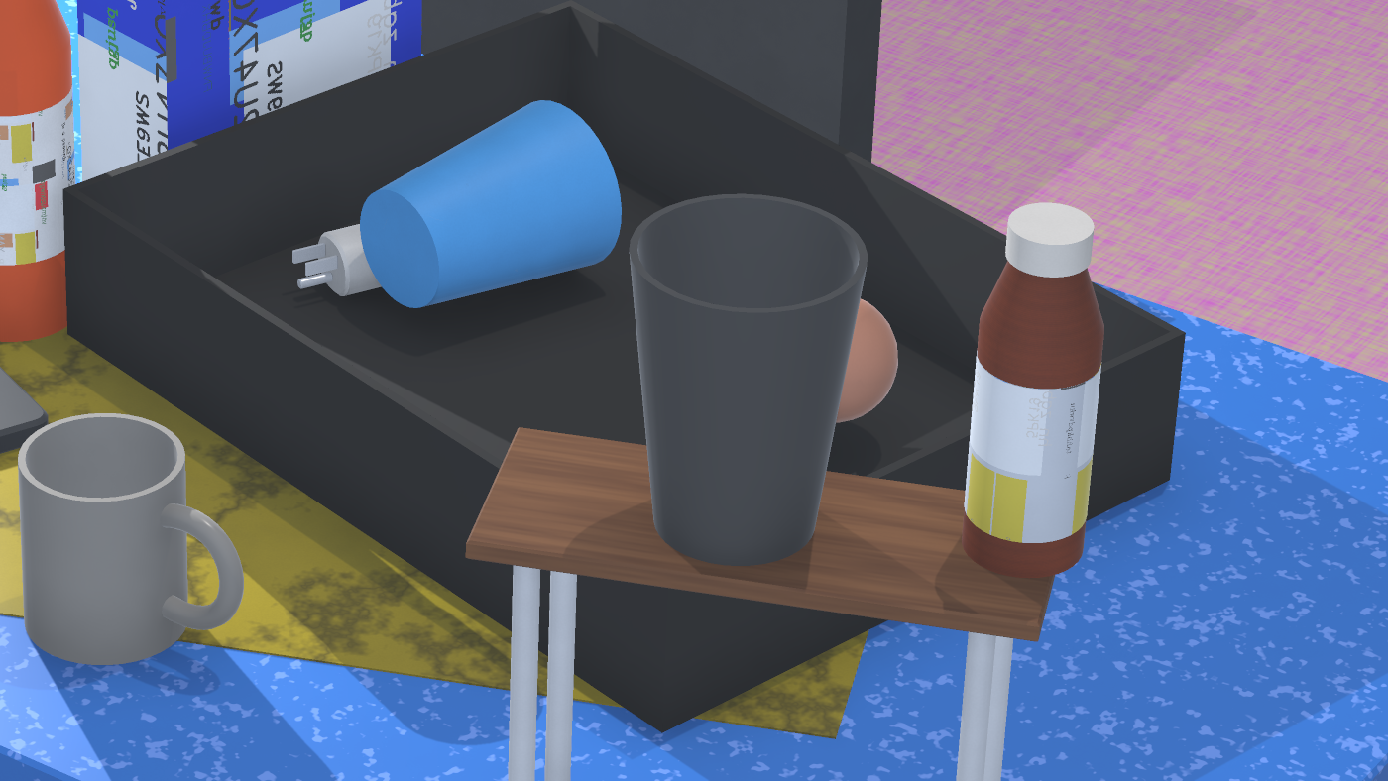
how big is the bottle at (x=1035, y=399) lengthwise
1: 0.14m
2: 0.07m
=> 1
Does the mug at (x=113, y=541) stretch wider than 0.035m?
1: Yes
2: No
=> 1
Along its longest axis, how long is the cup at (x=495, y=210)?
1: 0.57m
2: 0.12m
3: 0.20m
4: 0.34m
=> 2
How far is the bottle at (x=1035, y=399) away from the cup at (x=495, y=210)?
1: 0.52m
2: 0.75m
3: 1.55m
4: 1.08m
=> 1
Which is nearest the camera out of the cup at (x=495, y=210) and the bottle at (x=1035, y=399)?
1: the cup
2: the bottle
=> 2
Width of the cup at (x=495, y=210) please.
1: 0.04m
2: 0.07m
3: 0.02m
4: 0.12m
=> 2
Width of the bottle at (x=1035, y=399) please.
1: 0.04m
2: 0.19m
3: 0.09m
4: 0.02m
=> 1
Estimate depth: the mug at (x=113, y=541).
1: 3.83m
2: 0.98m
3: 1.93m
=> 3
